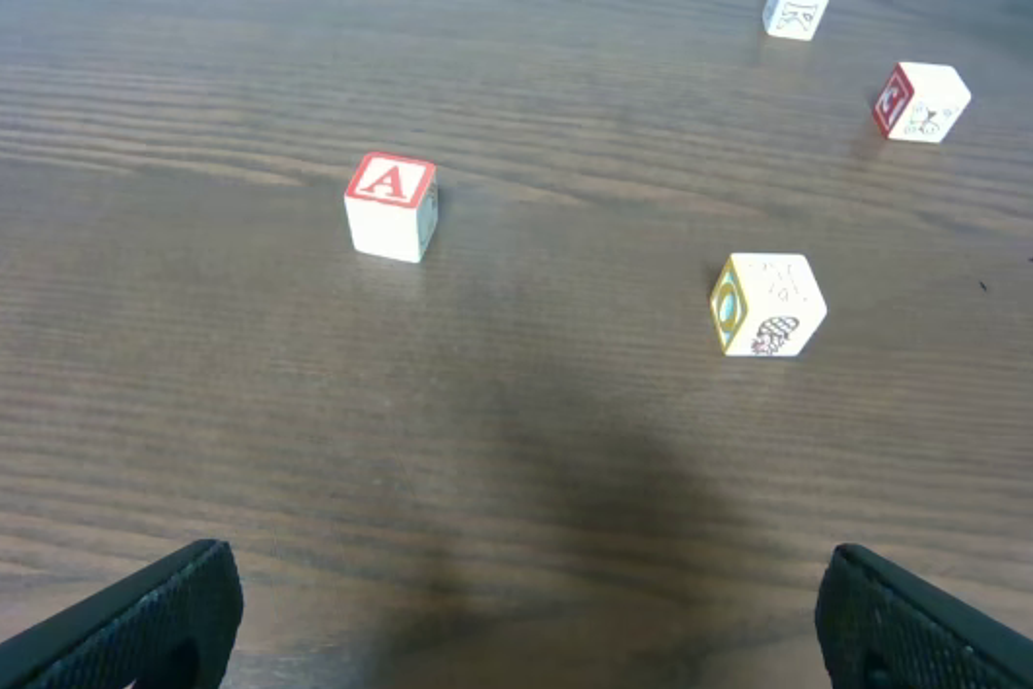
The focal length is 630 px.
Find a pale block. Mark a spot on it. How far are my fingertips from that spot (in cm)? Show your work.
Where the fingertips would meet: pixel (518, 575), depth: about 9.5 cm
Pale block: pixel (767, 304), depth: about 23.0 cm
Ahead = object depth - fingertip depth = 23.0 - 9.5 = 13.5 cm
Right of the fingertips: about 8.9 cm
Down from the fingertips: about -5.1 cm
Distance = sqrt(ahead^2 + right^2 + down^2) = sqrt(13.5^2 + 8.9^2 + (-5.1)^2) = 17.0 cm
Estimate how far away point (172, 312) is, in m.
0.248
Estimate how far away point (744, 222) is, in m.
0.300
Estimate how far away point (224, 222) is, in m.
0.278
